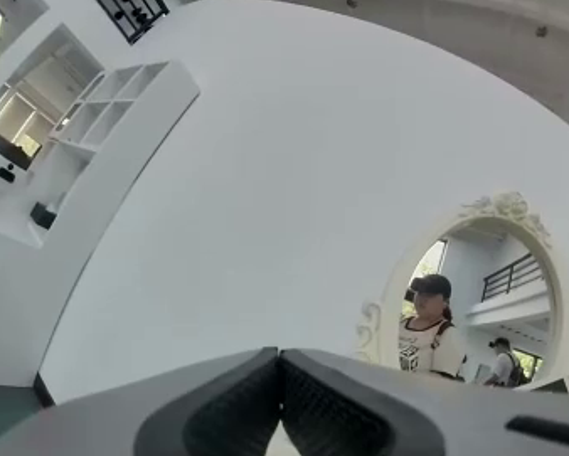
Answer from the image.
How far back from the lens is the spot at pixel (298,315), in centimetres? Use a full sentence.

Looking through the camera, the spot at pixel (298,315) is about 69.4 centimetres away.

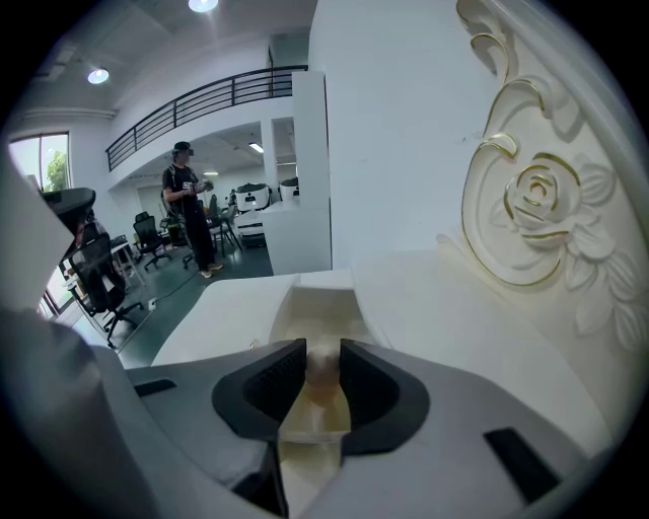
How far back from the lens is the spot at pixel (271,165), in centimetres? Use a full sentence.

Looking through the camera, the spot at pixel (271,165) is about 267.7 centimetres away.

